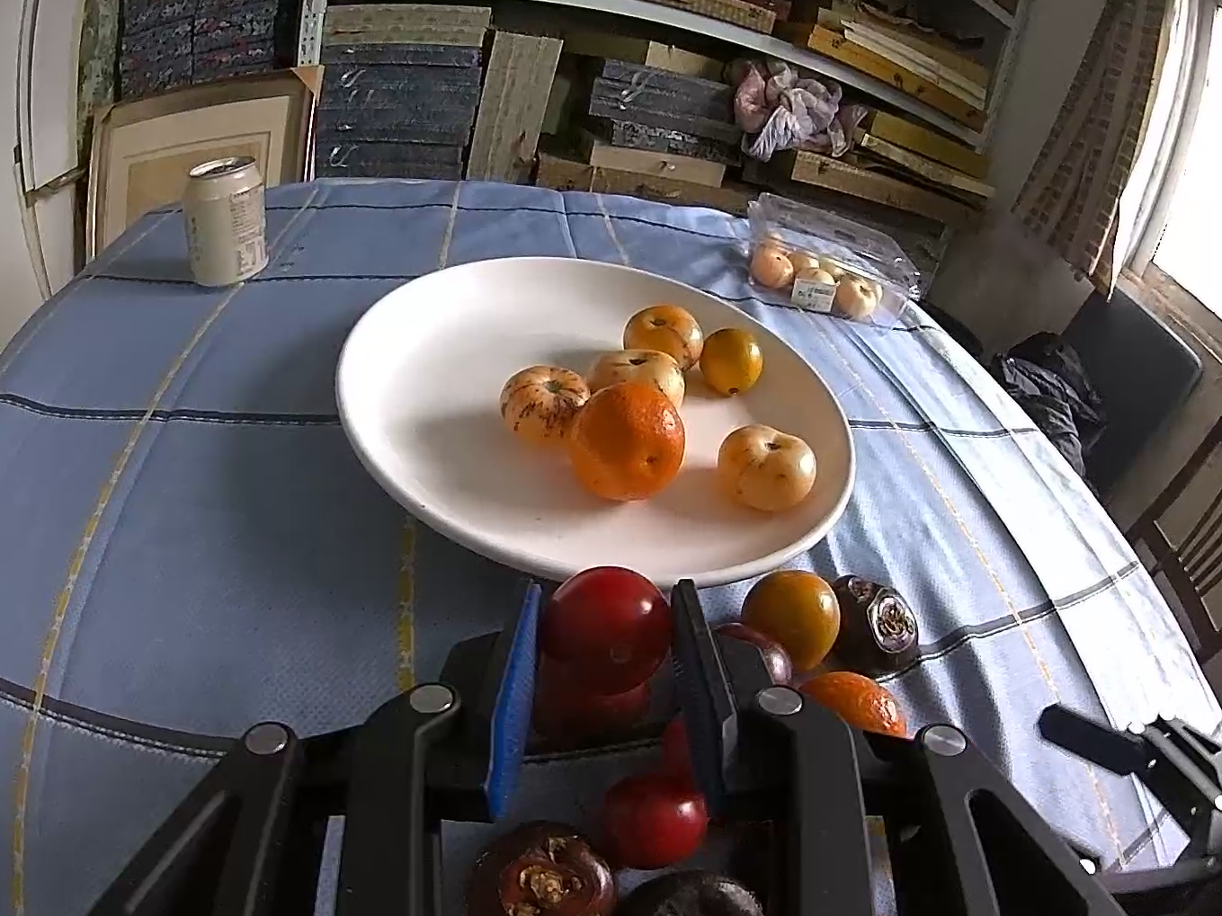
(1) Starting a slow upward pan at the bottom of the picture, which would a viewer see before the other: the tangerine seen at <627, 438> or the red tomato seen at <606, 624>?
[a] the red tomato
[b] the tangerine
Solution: [a]
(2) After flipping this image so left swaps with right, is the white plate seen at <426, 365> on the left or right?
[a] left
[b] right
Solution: [b]
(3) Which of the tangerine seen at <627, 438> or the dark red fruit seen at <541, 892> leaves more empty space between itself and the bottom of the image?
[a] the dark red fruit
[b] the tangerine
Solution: [b]
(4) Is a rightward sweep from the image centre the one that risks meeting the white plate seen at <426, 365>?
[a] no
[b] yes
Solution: [a]
